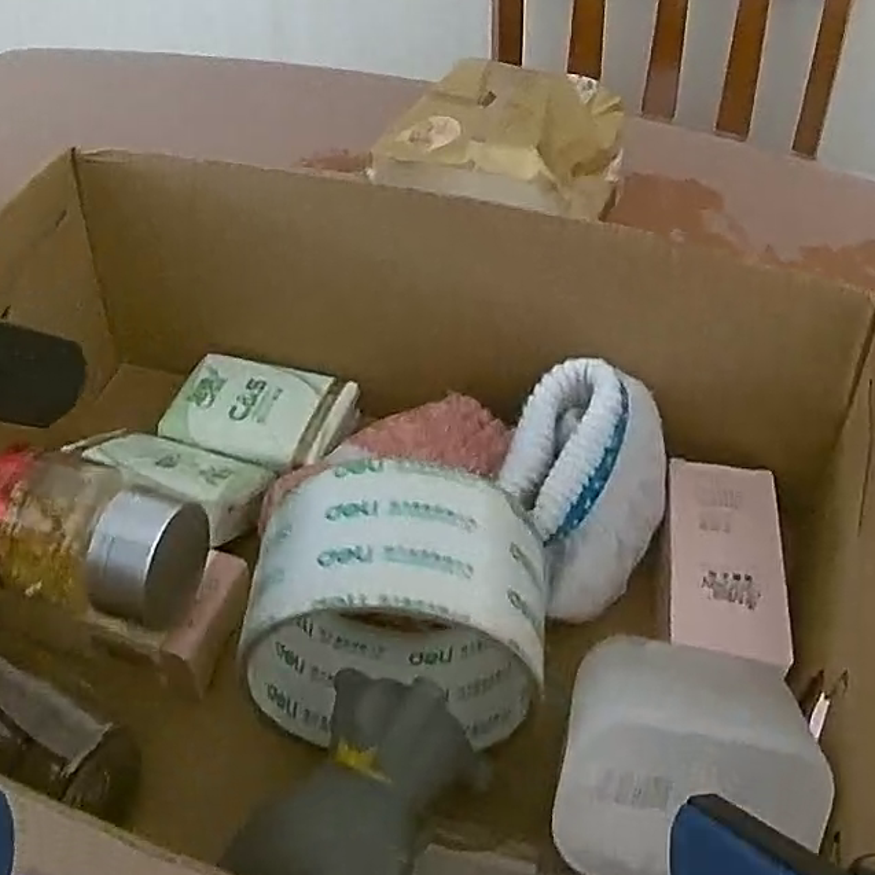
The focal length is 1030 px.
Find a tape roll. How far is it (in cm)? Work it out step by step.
Position in the image: (390, 569)
Edges: (250, 600), (545, 605)
Span in the image = sqrt((545 - 250)^2 + (605 - 600)^2) = 295 px
Physical span: about 7.5 cm
Depth = focal length * physical span / span in the image = 1030 * 7.5 / 295 = 26.2 cm
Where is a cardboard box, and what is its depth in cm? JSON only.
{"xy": [154, 260], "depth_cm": 35.9}
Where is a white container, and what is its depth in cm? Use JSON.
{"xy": [665, 724], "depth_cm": 21.2}
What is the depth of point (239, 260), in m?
0.347
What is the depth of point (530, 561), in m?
0.266
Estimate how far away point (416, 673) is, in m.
0.255
